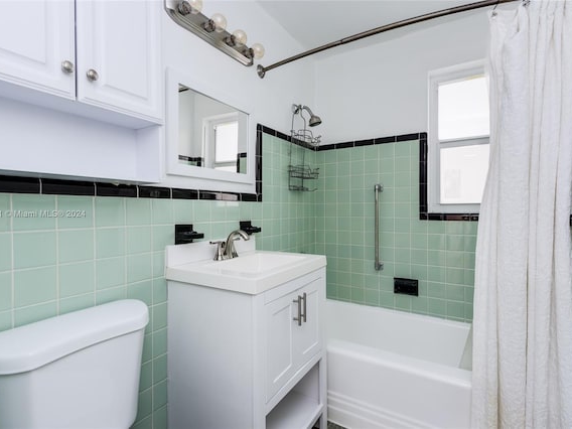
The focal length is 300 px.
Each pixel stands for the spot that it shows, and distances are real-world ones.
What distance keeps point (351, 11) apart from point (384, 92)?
25.3 inches

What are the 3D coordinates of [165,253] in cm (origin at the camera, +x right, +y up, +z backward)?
(-55, -18, -137)

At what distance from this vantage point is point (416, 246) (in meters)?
2.34

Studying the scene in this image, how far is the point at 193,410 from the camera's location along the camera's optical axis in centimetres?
128

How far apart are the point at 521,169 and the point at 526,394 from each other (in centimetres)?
96

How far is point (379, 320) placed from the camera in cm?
236

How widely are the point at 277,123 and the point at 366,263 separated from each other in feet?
4.37

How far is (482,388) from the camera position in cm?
140

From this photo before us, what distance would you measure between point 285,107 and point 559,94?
1584 mm

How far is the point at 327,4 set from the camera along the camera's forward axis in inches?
79.5

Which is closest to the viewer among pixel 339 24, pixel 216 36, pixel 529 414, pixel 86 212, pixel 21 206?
pixel 21 206

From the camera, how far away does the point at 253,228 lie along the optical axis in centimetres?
186

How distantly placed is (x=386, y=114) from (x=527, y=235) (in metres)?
1.44

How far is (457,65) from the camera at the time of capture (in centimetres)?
221

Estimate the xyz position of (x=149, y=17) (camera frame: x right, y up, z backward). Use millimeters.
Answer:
(-482, 695, -1054)

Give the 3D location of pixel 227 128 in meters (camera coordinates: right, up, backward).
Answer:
(-0.34, 0.49, -1.72)

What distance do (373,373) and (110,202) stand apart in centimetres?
155

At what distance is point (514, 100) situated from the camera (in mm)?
1330

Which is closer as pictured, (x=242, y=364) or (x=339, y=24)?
(x=242, y=364)

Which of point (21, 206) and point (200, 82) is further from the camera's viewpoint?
point (200, 82)

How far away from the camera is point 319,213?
2.72 metres

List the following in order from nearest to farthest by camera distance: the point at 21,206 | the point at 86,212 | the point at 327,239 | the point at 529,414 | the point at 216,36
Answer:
1. the point at 21,206
2. the point at 86,212
3. the point at 529,414
4. the point at 216,36
5. the point at 327,239
